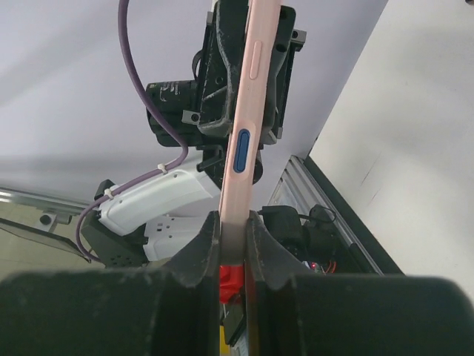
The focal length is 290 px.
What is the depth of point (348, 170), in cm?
54.6
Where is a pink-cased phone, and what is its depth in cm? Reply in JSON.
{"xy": [264, 11], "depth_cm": 12.7}
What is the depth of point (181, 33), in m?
0.593
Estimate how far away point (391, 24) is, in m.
0.523
